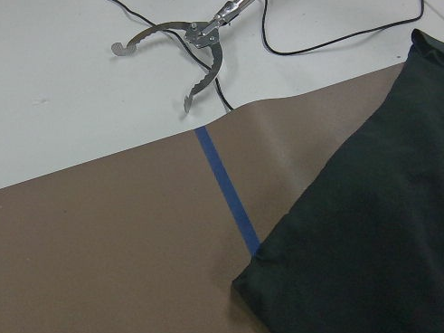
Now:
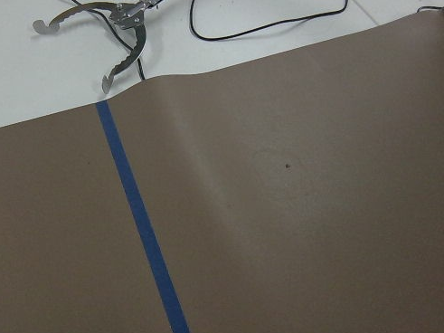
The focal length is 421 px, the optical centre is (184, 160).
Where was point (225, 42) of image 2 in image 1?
[300, 56]
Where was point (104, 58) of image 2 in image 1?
[182, 77]
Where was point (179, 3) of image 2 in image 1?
[250, 18]
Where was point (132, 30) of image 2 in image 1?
[208, 48]
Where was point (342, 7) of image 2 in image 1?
[418, 15]
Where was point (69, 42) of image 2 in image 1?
[146, 63]
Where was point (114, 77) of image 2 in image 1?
[194, 96]
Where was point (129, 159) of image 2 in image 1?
[234, 186]
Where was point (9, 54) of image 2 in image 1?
[90, 77]
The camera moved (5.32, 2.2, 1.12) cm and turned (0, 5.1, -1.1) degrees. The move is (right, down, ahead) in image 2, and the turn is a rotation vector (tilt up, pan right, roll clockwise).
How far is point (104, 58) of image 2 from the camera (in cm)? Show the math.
Same point in image 1: (182, 77)
Lens distortion: small
Corrected for the turn = (182, 77) rotated by (0, -5.1, 1.1) degrees = (146, 76)
Parallax in x = 146 - 104 = 42 px
Pixels from centre = 146 - 184 = -38 px
Depth = (focal length * move right - pixels from centre * move ahead) / parallax = (421 * 5.32 - (-38) * 1.12) / 42 = (2239.72 - (-42.56)) / 42 = 2282.28 / 42 = 54.3 cm
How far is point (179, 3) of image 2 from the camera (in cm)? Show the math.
Same point in image 1: (250, 18)
Lens distortion: small
Corrected for the turn = (250, 18) rotated by (0, -5.1, 1.1) degrees = (215, 20)
Parallax in x = 215 - 179 = 36 px
Pixels from centre = 215 - 184 = 31 px
Depth = (focal length * move right - pixels from centre * move ahead) / parallax = (421 * 5.32 - 31 * 1.12) / 36 = (2239.72 - 34.72) / 36 = 2205 / 36 = 61.2 cm
